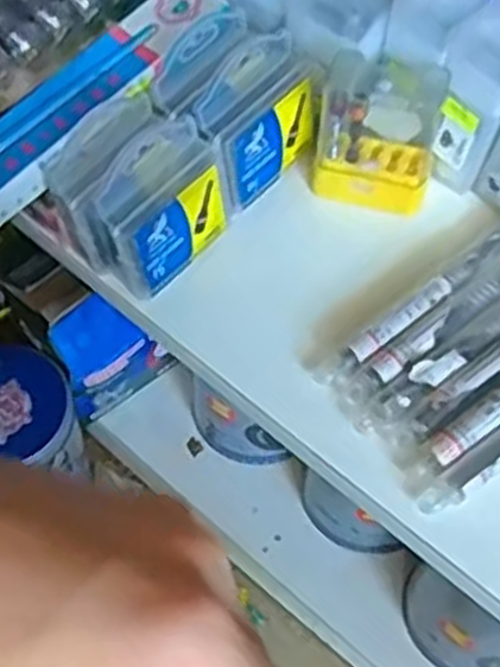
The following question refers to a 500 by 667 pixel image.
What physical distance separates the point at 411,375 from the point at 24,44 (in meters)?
0.280

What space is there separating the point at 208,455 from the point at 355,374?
340 mm

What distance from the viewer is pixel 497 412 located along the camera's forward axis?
448 millimetres

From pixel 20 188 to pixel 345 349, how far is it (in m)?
0.189

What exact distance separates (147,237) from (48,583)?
11.71 inches

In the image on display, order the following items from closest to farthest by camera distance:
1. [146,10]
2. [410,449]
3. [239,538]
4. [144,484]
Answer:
[410,449], [146,10], [239,538], [144,484]

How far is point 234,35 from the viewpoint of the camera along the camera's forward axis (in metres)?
0.516

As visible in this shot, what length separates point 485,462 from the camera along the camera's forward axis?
1.425 ft

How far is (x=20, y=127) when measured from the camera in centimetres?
48.8

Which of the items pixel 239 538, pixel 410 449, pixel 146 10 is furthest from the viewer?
pixel 239 538

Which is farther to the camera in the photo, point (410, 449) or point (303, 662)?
point (303, 662)

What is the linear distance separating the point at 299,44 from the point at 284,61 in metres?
0.011

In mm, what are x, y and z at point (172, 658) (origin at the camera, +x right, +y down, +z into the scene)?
(-17, 74, 193)

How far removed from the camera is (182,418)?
0.801 meters

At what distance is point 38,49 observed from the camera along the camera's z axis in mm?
533

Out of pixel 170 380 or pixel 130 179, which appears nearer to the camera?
pixel 130 179

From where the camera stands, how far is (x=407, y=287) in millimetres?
489

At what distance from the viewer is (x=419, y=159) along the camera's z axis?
1.698 ft

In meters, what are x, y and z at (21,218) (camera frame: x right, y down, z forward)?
(-0.131, -0.064, 0.515)

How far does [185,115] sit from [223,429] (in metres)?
0.309

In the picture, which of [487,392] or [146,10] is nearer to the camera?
[487,392]

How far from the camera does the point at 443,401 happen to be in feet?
1.488

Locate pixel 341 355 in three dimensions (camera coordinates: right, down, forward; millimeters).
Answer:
(46, 13, 472)
